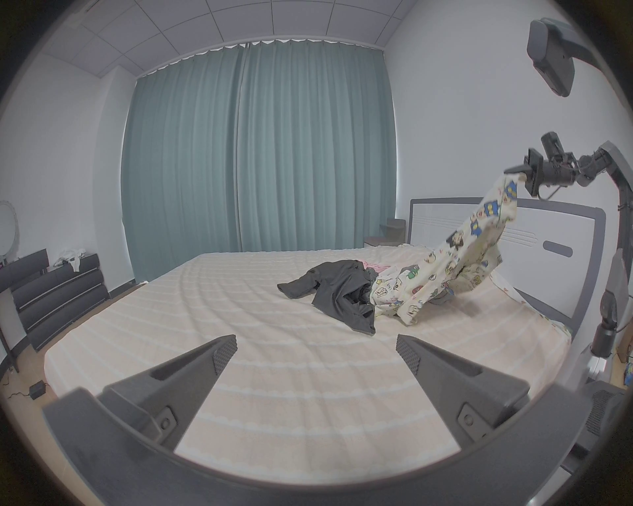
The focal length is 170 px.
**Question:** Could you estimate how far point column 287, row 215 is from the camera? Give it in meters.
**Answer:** 1.667

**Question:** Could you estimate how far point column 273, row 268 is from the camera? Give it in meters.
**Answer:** 1.055

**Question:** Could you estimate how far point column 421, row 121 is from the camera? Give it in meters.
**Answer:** 1.136

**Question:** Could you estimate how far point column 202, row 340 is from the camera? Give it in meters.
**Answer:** 0.403

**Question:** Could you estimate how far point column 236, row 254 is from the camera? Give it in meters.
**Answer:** 1.400

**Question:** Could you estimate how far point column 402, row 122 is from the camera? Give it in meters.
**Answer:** 1.415

